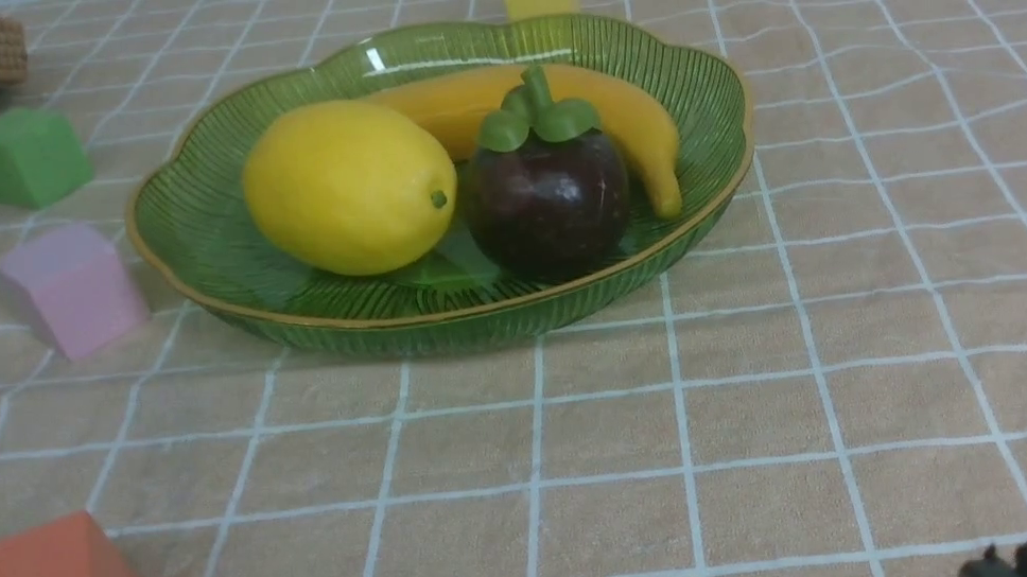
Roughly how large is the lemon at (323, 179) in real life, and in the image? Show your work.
Real span ≈ 7.9 cm
Endpoints: (247, 157), (451, 217)
Span in the image = √((451 - 247)² + (217 - 157)²) = 213 px
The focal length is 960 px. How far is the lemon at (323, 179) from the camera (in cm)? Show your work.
Distance from the camera = focal length × real span / span in the image = 960 × 7.9 / 213 = 35.6 cm
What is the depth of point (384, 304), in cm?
37.7
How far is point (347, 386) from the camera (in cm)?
34.5
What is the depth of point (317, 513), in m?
0.301
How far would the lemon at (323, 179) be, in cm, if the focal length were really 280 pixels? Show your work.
Distance from the camera = focal length × real span / span in the image = 280 × 7.9 / 213 = 10.4 cm
